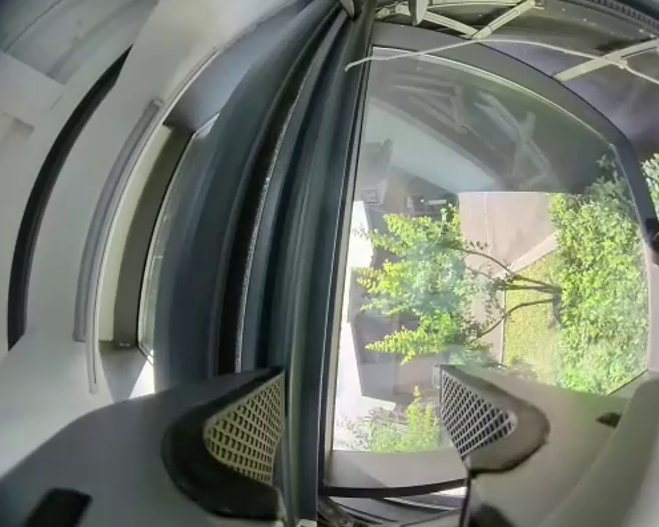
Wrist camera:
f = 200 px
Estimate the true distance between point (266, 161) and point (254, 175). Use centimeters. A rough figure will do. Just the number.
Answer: 2
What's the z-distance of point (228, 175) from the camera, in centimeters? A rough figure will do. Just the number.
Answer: 12
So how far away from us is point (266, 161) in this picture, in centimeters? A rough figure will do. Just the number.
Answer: 15
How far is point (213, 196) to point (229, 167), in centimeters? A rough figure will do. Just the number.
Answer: 2
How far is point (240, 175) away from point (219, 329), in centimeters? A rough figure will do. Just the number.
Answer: 10
